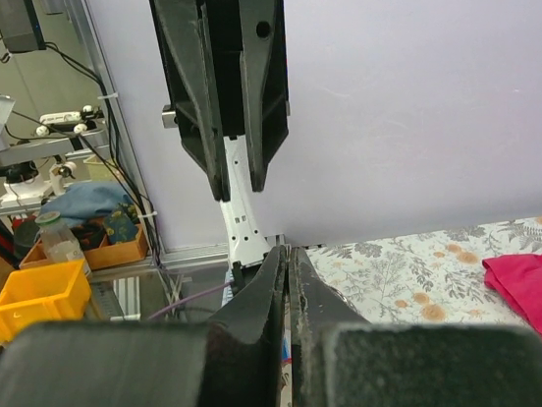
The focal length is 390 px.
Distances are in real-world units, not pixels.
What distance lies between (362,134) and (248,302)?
769mm

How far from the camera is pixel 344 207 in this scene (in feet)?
2.919

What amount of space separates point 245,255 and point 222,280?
299 mm

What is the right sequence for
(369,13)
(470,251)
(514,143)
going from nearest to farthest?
1. (369,13)
2. (470,251)
3. (514,143)

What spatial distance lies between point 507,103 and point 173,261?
0.810m

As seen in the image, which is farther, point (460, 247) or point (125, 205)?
point (125, 205)

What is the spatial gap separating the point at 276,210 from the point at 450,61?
0.481 metres

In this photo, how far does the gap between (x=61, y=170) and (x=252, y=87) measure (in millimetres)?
1315

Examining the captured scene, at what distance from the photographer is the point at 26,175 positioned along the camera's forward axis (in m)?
1.292

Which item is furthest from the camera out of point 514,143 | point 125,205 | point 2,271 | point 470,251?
point 2,271

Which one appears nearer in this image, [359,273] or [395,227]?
[359,273]

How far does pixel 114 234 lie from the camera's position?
93.4 cm

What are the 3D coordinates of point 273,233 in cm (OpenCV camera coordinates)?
(0.7, 7.1, 91.6)

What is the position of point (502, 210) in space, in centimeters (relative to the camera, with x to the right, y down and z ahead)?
(56.4, 1.8, 90.3)

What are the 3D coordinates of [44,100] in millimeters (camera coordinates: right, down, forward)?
(-1339, -608, 2333)

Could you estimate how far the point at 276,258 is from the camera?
13.3 cm

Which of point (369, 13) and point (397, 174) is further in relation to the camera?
point (397, 174)

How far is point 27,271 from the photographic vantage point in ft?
2.576

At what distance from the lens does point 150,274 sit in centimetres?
86.9

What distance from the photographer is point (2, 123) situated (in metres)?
0.573

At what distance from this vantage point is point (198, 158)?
8.48 inches

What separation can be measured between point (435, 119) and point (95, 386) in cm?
87.5

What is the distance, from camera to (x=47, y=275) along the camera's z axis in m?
0.787
